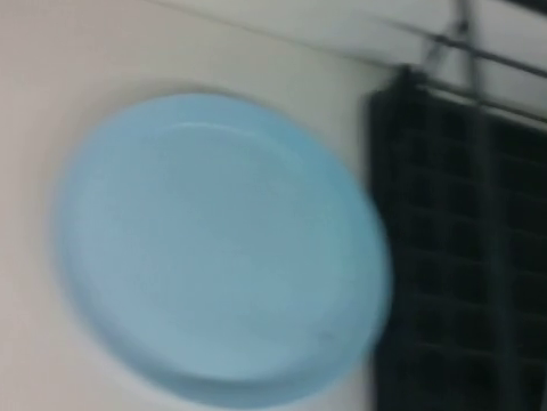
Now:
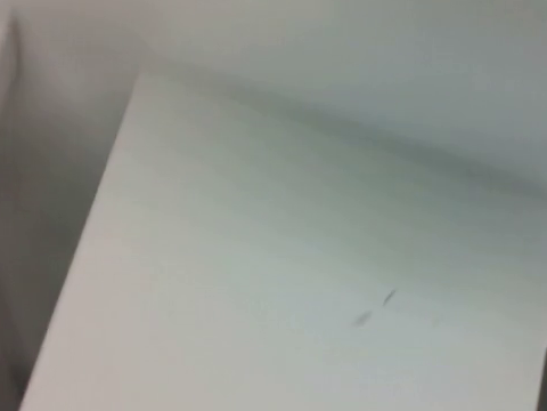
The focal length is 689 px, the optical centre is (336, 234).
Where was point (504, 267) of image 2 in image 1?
[314, 85]
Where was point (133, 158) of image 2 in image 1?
out of view
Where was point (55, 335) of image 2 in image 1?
out of view
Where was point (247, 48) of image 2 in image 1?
out of view
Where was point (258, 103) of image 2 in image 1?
out of view
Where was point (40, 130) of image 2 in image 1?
out of view
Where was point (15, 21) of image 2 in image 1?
out of view
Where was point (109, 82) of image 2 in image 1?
out of view
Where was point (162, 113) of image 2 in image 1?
out of view
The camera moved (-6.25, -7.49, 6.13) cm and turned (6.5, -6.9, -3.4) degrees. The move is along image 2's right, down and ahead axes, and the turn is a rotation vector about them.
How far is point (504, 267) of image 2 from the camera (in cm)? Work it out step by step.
Match in image 1: (314, 85)
Lens distortion: small
Corrected for the turn = (314, 85) rotated by (-6.5, 6.9, 3.4) degrees = (403, 166)
Shift in x = 403 − 504 = -101 px
Pixels from centre = 403 − 336 = 67 px
Depth = (focal length × move right − pixels from centre × move ahead) ÷ shift = (689 × (-6.25) − 67 × 6.13) ÷ (-101) = (-4306.25 − 410.71) ÷ (-101) = -4716.96 ÷ (-101) = 46.7 cm
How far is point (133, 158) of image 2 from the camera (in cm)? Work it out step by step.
Match in image 1: out of view, so can't triangulate
Estimated depth ≈ 41.0 cm
